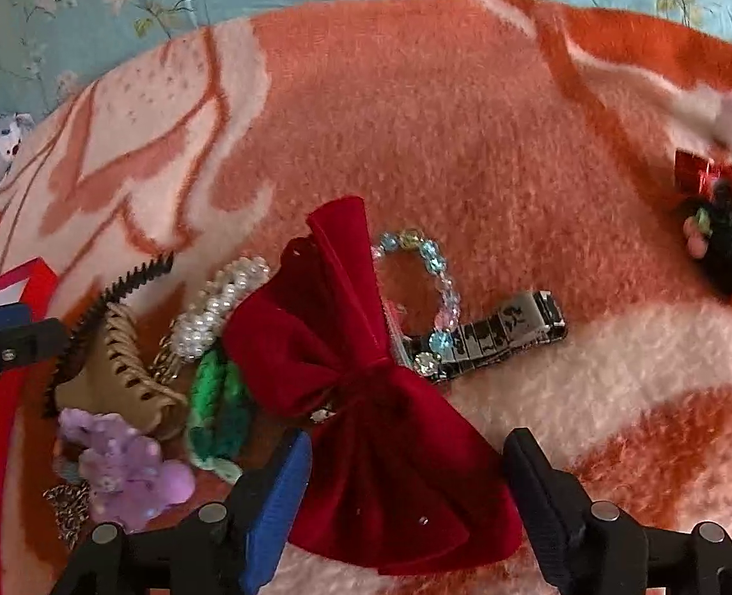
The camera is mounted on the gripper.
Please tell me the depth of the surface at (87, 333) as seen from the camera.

7.9 inches.

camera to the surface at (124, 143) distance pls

13.0 inches.

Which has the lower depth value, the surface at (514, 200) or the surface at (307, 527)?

The surface at (307, 527).

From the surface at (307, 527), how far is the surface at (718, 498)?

5.4 inches.

